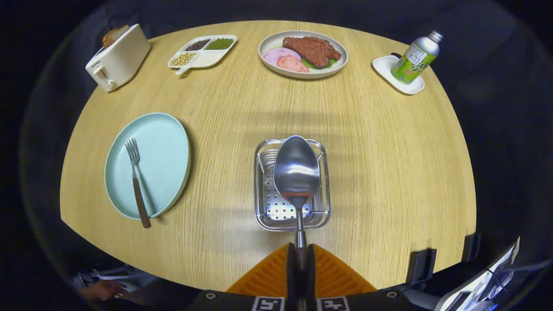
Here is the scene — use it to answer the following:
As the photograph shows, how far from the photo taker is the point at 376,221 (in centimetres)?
26.1

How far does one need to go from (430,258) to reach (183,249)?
0.423m

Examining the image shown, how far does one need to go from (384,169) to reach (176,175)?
0.344 m

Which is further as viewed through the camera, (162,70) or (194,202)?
(162,70)

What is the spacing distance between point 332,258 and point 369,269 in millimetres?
213

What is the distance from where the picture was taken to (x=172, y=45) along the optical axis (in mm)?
449

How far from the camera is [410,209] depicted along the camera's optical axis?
0.862 ft

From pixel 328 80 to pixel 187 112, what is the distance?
0.286m

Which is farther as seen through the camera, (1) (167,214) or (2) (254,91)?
(2) (254,91)

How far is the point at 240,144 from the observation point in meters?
0.311

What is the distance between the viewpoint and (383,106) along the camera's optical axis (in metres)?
0.333

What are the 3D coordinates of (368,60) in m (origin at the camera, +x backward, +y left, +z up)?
(-0.390, -0.217, 0.281)

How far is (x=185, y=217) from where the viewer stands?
274mm

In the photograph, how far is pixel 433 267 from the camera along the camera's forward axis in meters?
0.196

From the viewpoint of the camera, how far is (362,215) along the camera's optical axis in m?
0.265

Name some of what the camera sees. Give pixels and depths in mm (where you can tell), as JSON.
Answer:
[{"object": "pale plate", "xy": [167, 142], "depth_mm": 305}, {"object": "wire cutlery holder", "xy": [263, 207]}, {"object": "desk", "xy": [391, 172], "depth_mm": 287}, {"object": "fork", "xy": [136, 181], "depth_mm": 257}, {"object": "spoon", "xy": [296, 172], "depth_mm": 155}]

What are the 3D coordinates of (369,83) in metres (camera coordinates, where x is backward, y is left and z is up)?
(-0.354, -0.192, 0.181)

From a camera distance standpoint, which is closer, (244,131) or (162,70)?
(244,131)
